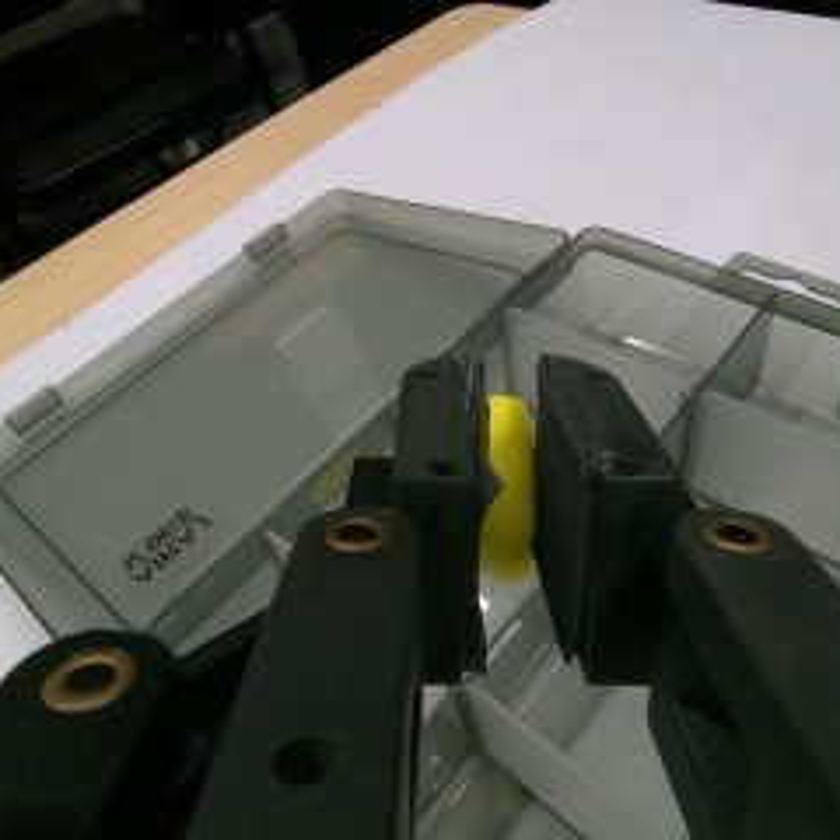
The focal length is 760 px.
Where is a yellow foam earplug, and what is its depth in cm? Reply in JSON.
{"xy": [509, 439], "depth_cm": 9.7}
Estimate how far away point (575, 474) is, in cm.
8.3
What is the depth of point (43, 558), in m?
0.241
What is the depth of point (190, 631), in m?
0.178
